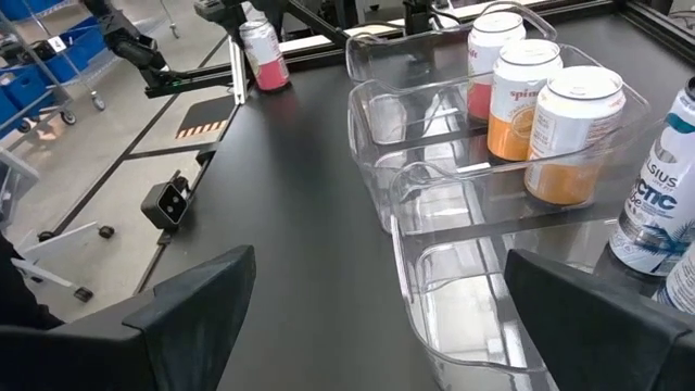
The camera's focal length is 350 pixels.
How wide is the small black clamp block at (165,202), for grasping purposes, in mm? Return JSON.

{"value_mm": 51}

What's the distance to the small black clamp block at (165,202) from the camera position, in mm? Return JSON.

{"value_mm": 451}

